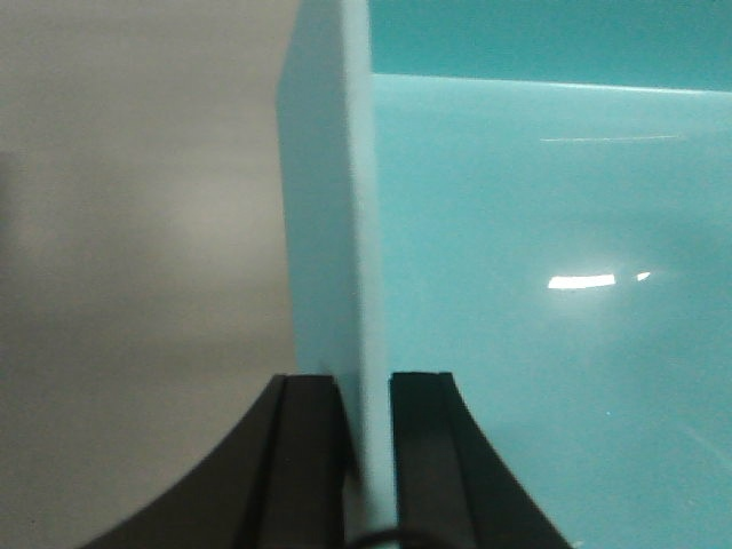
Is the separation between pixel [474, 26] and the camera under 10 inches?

yes

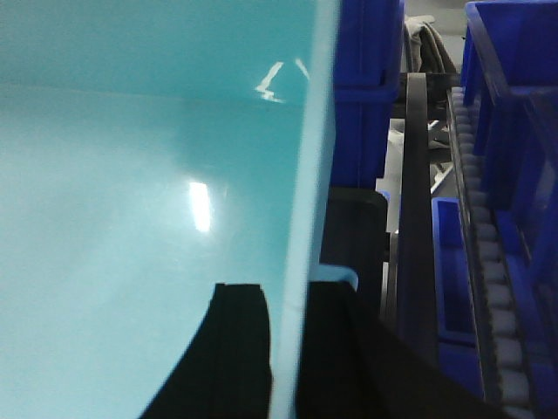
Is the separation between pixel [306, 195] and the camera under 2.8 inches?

no

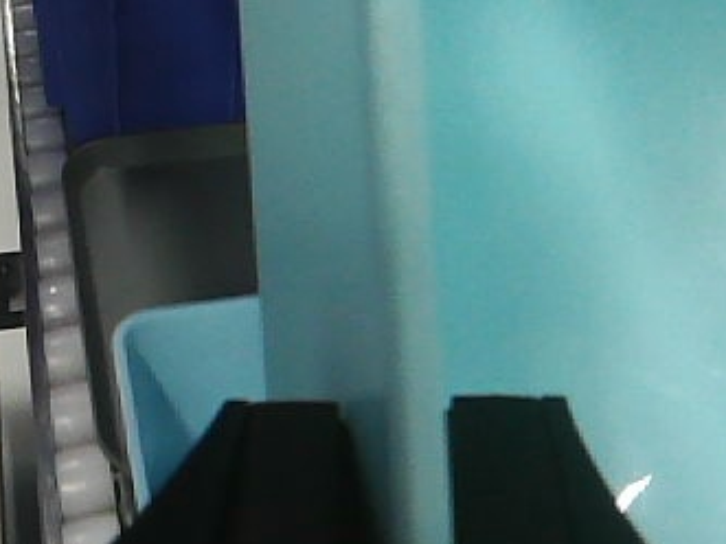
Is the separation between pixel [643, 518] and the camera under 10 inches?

yes

